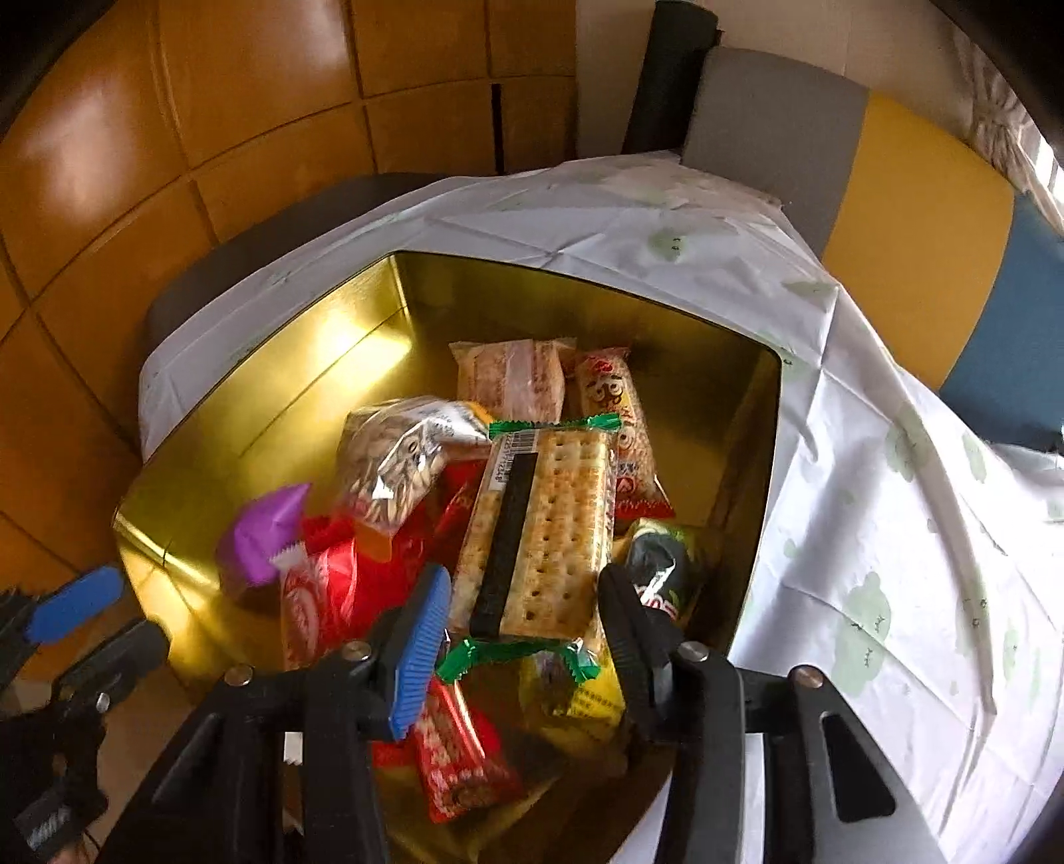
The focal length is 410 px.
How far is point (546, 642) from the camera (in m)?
0.110
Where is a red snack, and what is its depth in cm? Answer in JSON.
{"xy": [463, 775], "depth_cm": 10.8}
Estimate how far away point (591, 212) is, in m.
0.393
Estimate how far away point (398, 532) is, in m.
0.151
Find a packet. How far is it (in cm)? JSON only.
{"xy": [519, 379], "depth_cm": 21.3}
